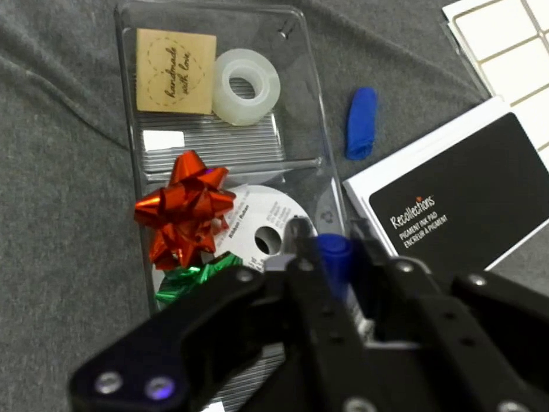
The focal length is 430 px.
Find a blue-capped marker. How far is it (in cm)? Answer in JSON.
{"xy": [337, 265], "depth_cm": 15.4}
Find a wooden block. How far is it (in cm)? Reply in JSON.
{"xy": [176, 72], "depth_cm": 28.3}
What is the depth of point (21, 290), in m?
0.257
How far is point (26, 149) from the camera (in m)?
0.273
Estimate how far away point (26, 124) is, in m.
0.276
